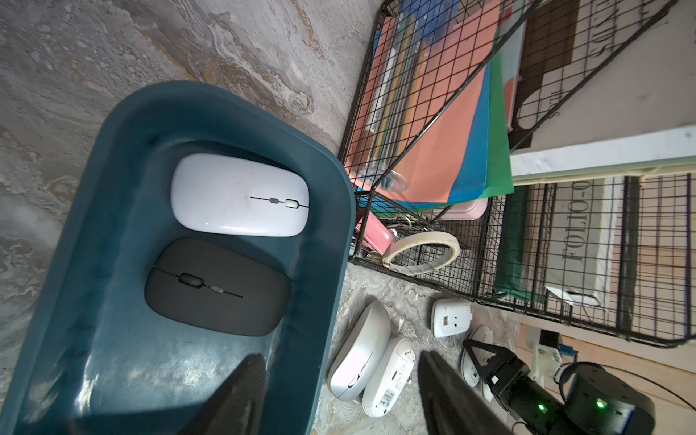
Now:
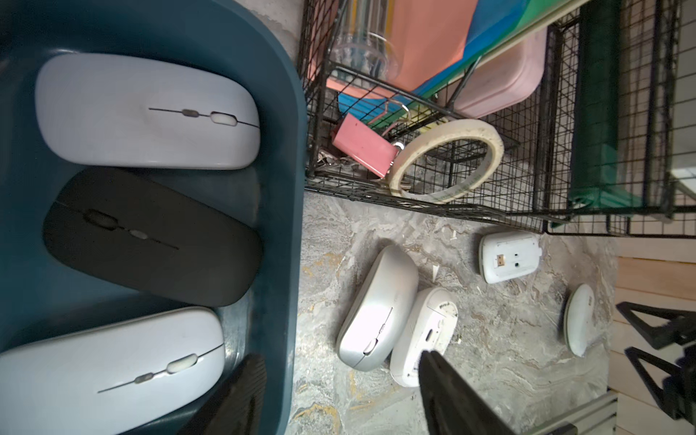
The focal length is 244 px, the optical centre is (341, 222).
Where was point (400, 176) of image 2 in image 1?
[393, 256]
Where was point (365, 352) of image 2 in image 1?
[349, 385]
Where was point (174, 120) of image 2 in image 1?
[264, 204]
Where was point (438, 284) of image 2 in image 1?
[401, 334]
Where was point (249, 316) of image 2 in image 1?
[274, 349]
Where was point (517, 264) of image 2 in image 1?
[455, 325]
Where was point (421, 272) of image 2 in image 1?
[392, 324]
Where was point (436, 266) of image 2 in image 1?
[402, 320]
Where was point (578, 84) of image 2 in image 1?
[504, 216]
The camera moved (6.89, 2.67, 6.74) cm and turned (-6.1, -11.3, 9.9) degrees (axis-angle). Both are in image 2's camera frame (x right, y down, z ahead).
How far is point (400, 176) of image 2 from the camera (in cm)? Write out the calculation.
Match in image 1: (393, 256)
Lens distortion: small
Without the rotation = (393, 256) rotated by (6.1, 11.3, -9.9) degrees = (449, 217)
Parallax in x = 449 - 400 = 49 px
Pixels from centre = 449 - 341 = 108 px
Depth = (focal length * move right - pixels from centre * move ahead) / parallax = (244 * 6.89 - 108 * 6.74) / 49 = (1681.16 - 727.92) / 49 = 953.24 / 49 = 19.5 cm
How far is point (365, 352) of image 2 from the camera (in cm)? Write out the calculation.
Match in image 1: (349, 385)
Lens distortion: small, but non-square pixels can throw off triangulation
Depth: about 21.2 cm
